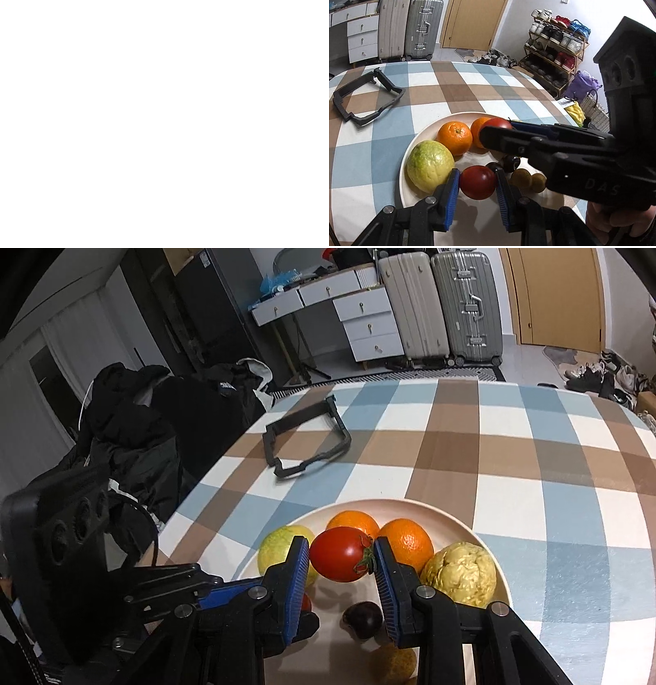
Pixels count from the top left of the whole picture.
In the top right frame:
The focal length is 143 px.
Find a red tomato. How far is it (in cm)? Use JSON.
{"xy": [478, 182], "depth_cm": 10.5}
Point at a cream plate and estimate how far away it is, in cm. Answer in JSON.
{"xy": [477, 230], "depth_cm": 12.3}
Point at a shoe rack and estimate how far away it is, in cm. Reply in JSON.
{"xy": [553, 48], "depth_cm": 119.3}
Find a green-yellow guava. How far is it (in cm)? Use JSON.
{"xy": [429, 166], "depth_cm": 11.2}
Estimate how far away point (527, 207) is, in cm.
7.0
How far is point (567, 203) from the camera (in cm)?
17.2
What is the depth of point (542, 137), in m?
0.088
